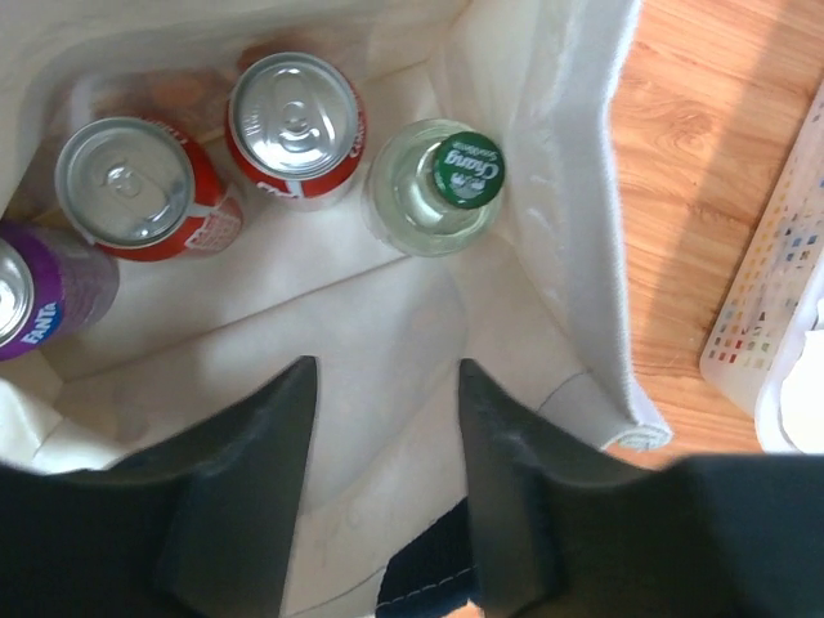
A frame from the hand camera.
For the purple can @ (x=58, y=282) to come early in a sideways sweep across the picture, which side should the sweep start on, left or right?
left
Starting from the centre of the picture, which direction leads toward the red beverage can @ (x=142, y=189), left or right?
left
